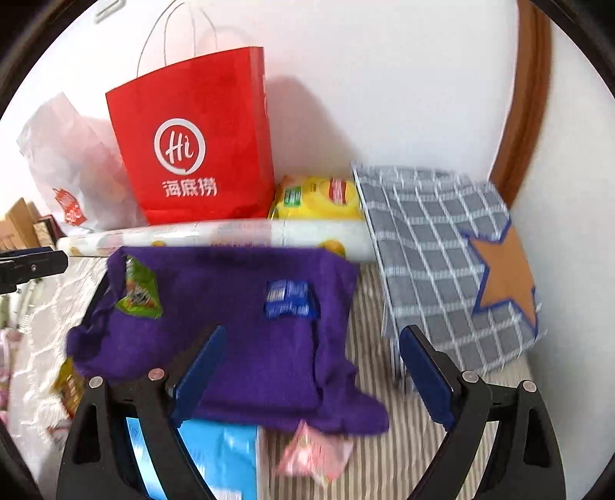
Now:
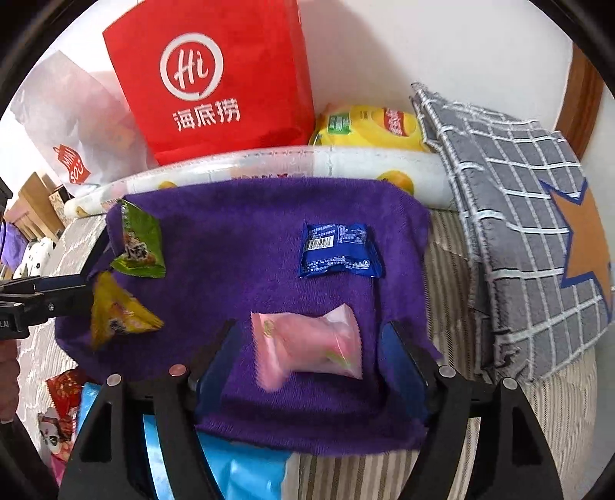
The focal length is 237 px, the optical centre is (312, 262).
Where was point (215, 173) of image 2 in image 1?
[198, 240]
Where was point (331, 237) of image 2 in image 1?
[283, 290]
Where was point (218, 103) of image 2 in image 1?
[200, 180]
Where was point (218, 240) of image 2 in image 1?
[201, 291]
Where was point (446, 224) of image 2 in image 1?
[374, 275]
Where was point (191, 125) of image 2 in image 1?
[177, 193]
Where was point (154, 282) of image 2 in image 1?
[152, 322]
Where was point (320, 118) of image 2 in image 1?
[278, 188]
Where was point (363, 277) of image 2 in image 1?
[305, 319]
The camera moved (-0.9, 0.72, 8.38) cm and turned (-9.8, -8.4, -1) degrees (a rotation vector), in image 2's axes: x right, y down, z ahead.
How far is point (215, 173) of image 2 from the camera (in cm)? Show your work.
In image 1: (198, 240)
Lens distortion: too large to triangulate
Depth by eye ≈ 21.5 cm
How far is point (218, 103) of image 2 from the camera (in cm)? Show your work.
In image 1: (200, 180)
Lens distortion: too large to triangulate
Depth by eye ≈ 19.7 cm
